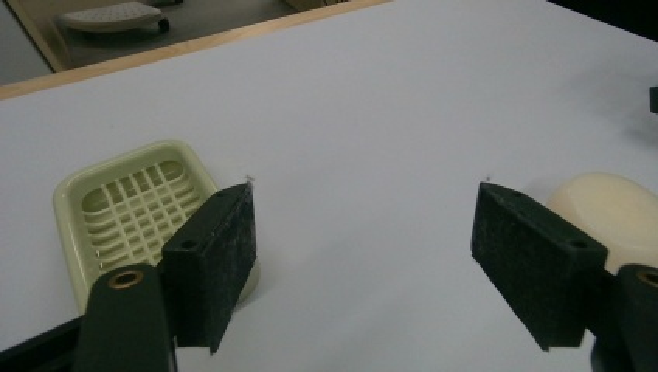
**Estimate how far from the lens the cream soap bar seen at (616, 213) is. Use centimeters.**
Roughly 20.1 centimeters from the viewpoint.

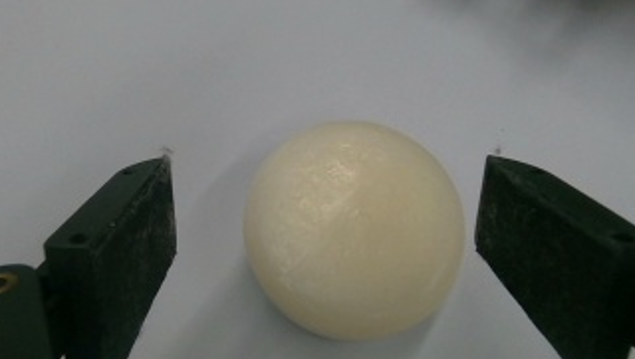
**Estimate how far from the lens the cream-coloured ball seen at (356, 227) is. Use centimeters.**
Roughly 12.3 centimeters from the viewpoint.

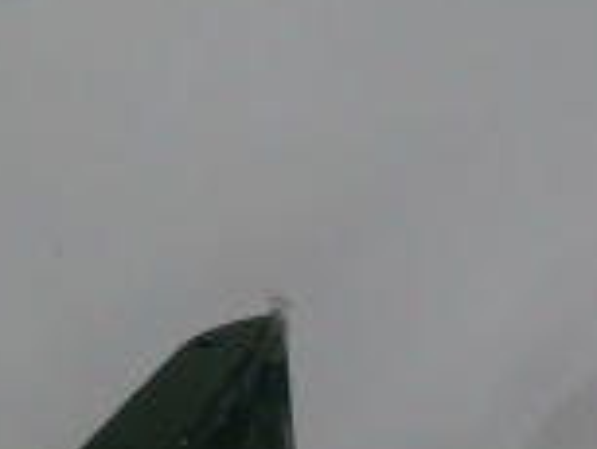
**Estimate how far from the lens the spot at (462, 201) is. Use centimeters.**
Roughly 23.8 centimeters from the viewpoint.

